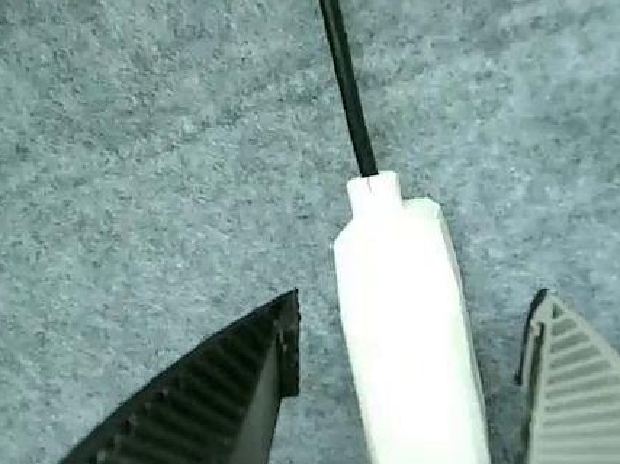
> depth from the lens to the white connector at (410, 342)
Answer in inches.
Close to 4.8 inches.
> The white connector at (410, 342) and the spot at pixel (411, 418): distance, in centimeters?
Estimated: 1.4 centimeters.
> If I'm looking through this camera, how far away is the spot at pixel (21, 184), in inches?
Roughly 6.5 inches.
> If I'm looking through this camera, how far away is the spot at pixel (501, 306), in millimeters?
It's about 133 millimeters away.
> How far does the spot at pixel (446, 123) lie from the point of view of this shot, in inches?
That's 4.9 inches.
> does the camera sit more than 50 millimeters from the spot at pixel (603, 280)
yes
